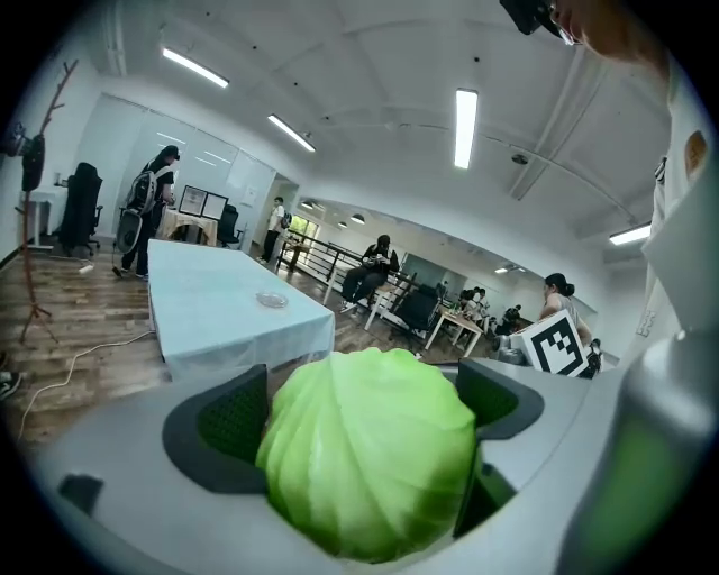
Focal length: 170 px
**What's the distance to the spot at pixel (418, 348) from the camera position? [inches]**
That's 104.7 in.

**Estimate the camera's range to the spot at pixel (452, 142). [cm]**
244.6 cm.

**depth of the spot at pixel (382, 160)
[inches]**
It's 133.0 in away.

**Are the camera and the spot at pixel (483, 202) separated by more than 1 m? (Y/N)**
Y

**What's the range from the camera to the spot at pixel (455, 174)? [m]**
It's roughly 2.756 m from the lens.

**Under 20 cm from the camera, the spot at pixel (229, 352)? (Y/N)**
N

